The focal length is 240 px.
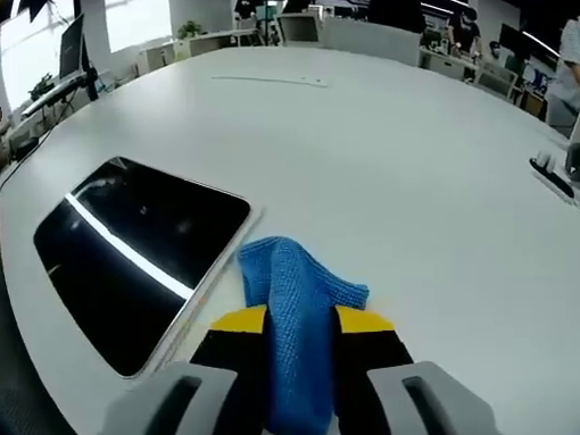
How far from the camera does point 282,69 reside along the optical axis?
0.521m

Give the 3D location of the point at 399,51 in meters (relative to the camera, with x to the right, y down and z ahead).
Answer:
(0.470, -0.693, 0.750)

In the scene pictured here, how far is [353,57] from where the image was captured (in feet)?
2.398

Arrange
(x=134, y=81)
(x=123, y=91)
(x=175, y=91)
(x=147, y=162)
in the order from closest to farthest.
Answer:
(x=147, y=162)
(x=175, y=91)
(x=123, y=91)
(x=134, y=81)

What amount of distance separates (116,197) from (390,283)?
246mm

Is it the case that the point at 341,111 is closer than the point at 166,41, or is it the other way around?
the point at 341,111

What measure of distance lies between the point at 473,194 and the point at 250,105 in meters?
0.331

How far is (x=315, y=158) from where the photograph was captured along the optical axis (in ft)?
0.757

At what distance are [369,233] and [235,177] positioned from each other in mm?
124

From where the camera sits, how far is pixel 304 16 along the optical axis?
142.2cm

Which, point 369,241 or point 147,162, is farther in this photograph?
point 147,162

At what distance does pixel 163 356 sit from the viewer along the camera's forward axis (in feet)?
0.328

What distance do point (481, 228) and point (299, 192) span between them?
17.0 cm

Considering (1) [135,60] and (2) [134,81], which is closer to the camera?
(2) [134,81]

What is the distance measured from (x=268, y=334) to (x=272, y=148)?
19.9 cm

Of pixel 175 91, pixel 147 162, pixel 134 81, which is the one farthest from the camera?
pixel 134 81

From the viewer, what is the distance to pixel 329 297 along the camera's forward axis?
4.41 inches

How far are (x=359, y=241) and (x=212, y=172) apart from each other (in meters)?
0.148

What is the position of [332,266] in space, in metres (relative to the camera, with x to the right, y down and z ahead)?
(0.027, 0.031, 0.148)

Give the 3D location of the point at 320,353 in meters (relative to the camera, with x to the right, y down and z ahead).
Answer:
(0.012, 0.054, 0.083)

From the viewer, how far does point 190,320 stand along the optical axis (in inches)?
4.62

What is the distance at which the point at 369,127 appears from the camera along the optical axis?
0.931 feet

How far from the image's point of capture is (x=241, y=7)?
321.7 cm
